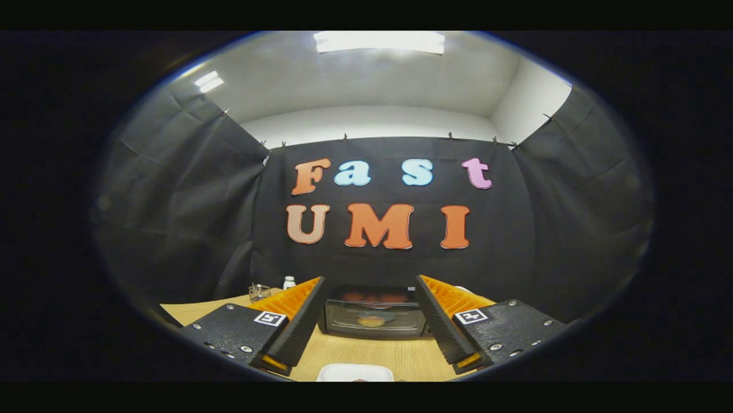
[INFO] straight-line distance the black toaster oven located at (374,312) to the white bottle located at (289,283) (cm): 44
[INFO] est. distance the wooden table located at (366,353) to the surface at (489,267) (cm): 85
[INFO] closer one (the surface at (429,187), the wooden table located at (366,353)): wooden table located at (366,353)
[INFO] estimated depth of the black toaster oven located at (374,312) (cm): 41
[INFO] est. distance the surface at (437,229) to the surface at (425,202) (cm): 18
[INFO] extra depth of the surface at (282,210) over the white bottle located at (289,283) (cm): 46
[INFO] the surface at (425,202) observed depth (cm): 100
